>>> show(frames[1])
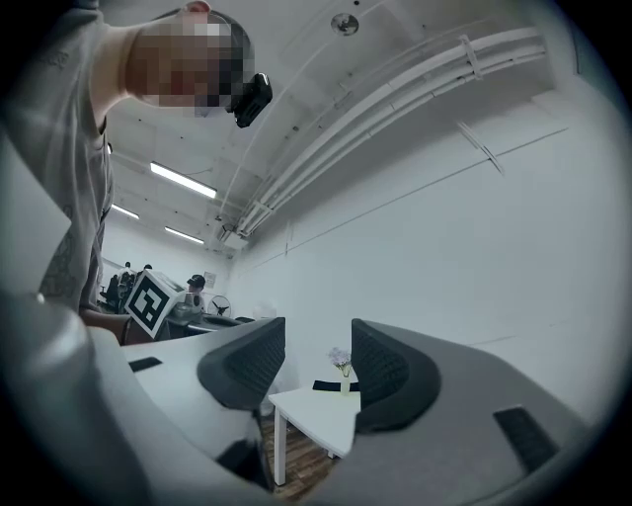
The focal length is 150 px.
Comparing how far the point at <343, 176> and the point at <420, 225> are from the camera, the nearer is the point at <420, 225>.
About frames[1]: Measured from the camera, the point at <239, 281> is 3.67 meters away.
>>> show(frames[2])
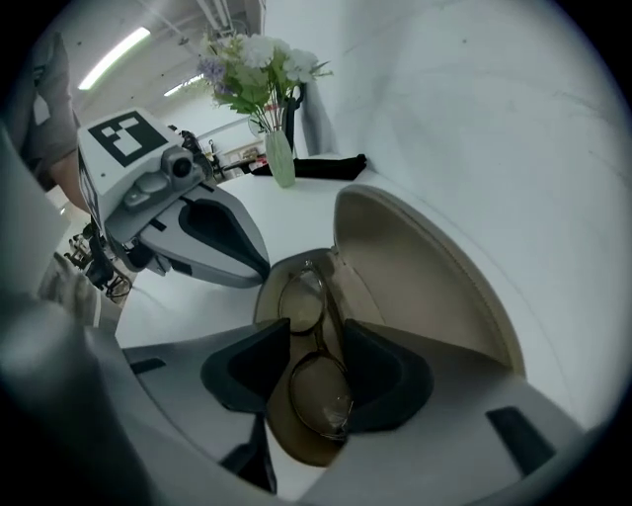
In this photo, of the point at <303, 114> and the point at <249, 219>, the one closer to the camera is the point at <249, 219>.
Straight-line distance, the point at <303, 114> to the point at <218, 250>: 0.88 meters.
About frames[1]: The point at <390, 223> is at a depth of 1.06 meters.
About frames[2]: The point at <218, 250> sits 0.10 meters from the camera.
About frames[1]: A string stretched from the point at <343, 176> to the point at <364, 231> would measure 0.88 meters.
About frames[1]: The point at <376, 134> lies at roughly 1.45 meters from the camera.
